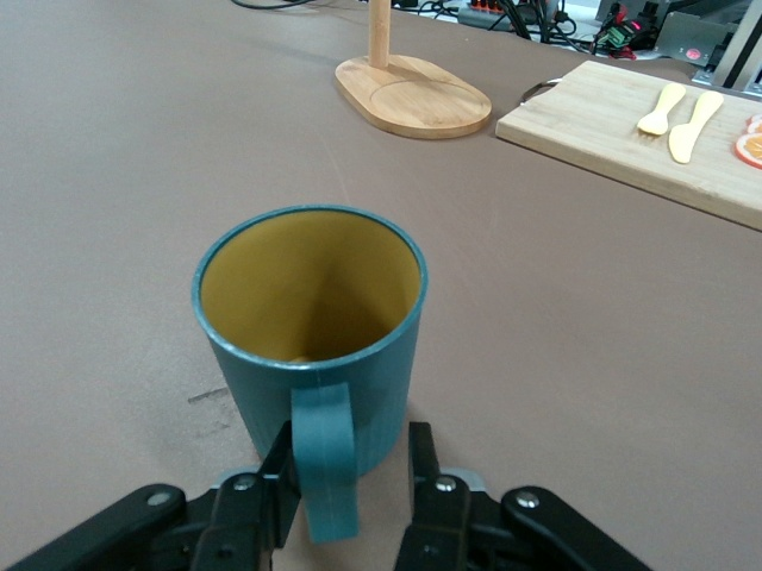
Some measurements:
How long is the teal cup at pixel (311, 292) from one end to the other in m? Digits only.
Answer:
0.115
